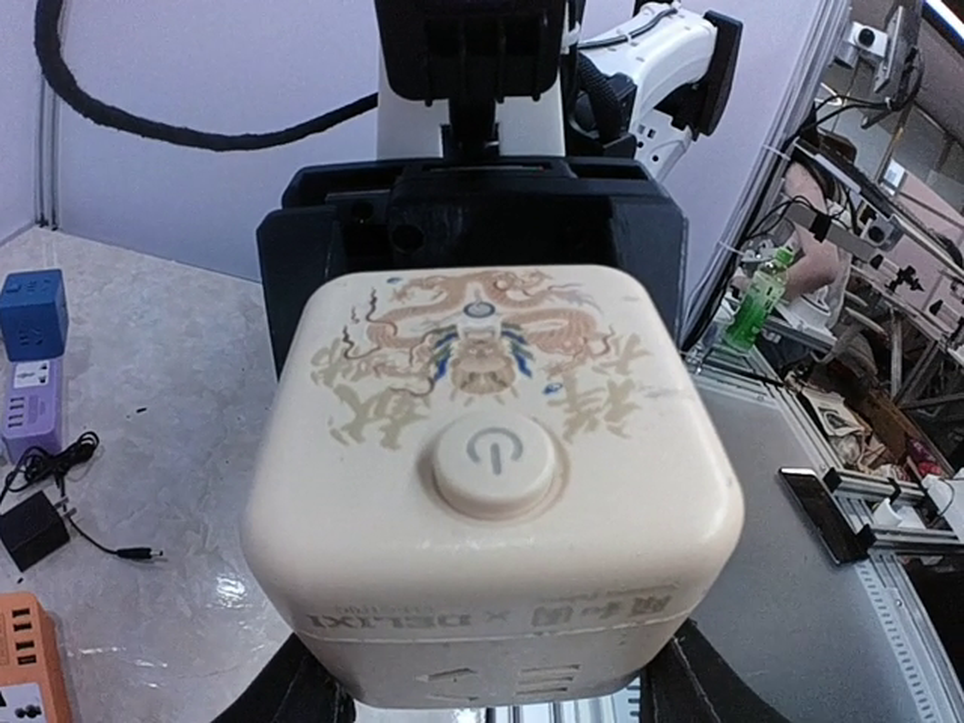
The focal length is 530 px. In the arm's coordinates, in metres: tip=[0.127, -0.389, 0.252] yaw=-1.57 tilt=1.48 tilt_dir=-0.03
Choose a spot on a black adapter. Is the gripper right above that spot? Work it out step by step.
Black adapter: at (32, 526)
Spot straight below the gripper: (489, 625)
Offset right in the picture ≈ -0.254 m
Offset up in the picture ≈ 0.107 m
Picture right, in the arm's axes = (cos(yaw), sin(yaw)) = (cos(-1.57), sin(-1.57)) = (0.001, -1.000)
Picture up, in the arm's axes = (-sin(yaw), cos(yaw)) = (1.000, 0.001)
Move = offset right × picture right + offset up × picture up = -0.254 × (0.001, -1.000) + 0.107 × (1.000, 0.001) = (0.107, 0.254) m
Target = tip + move = (0.127, -0.389) + (0.107, 0.254) = (0.234, -0.135) m
Distance to move = √(0.107² + 0.254²) = 0.276 m
Lined up (within 0.02 m)? 0.276 ≥ 0.02, so no
